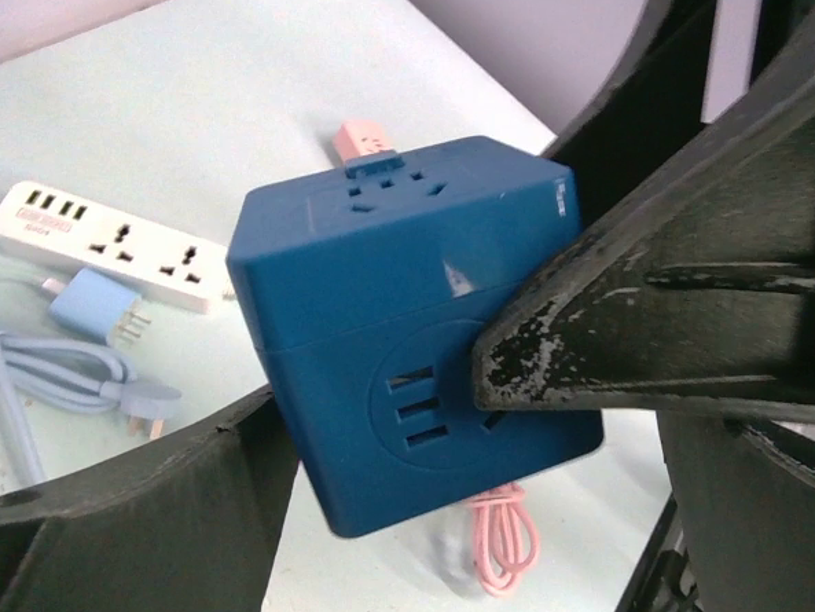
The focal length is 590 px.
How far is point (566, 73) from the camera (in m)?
0.716
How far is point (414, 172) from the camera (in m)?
0.117
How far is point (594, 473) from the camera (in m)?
0.563
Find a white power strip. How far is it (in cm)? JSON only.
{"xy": [57, 228], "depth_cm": 42.8}
